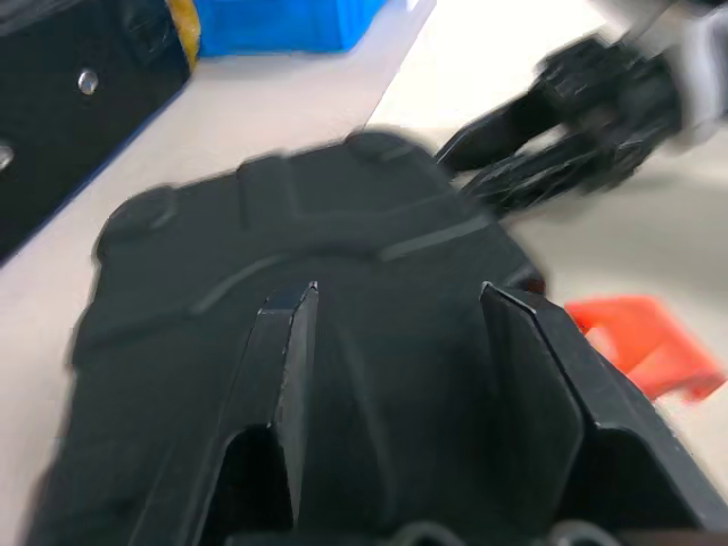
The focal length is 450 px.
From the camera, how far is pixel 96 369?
4.51 inches

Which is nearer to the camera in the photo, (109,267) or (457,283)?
(457,283)

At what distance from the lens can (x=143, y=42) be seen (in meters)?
0.35

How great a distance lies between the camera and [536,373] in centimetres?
6.9

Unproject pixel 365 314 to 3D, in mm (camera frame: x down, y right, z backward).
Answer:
(9, 0, -108)

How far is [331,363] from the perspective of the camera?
0.10 metres

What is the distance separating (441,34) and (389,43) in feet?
0.15

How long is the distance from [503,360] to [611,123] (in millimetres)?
151

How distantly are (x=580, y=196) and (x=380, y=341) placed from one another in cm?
15.0

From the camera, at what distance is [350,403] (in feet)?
0.30

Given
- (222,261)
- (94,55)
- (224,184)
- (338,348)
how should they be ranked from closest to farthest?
(338,348)
(222,261)
(224,184)
(94,55)

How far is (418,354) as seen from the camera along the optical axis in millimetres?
98

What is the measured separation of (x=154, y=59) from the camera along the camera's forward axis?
14.43 inches

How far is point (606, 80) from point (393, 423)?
0.574 ft

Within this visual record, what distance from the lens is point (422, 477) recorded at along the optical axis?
79 mm

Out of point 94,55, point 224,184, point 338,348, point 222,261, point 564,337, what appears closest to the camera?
point 564,337

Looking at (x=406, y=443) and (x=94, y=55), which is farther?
(x=94, y=55)

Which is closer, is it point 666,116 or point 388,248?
point 388,248

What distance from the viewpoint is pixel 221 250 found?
0.14m

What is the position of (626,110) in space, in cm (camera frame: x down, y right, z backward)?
(-6.8, 10.8, -18.4)

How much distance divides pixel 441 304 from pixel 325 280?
0.101 ft

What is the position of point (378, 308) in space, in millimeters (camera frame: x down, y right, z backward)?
(8, 3, -109)

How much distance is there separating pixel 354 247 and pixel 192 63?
1.245 ft
